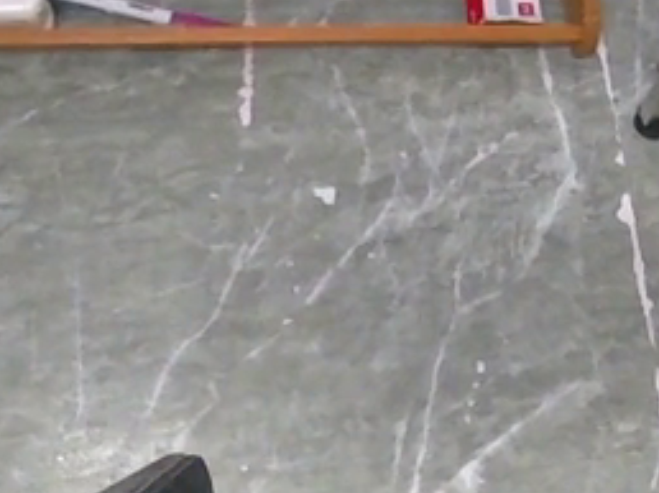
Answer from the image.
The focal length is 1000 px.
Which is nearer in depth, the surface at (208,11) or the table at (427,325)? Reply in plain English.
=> The table at (427,325), I think.
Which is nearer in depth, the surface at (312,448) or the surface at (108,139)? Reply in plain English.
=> The surface at (312,448), I think.
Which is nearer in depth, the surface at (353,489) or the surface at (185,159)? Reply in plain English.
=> The surface at (353,489), I think.
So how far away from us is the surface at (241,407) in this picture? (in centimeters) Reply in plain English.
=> Its depth is about 53.4 centimetres.
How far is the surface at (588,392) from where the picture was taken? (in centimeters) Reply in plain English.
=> The surface at (588,392) sits about 53.6 centimetres away.
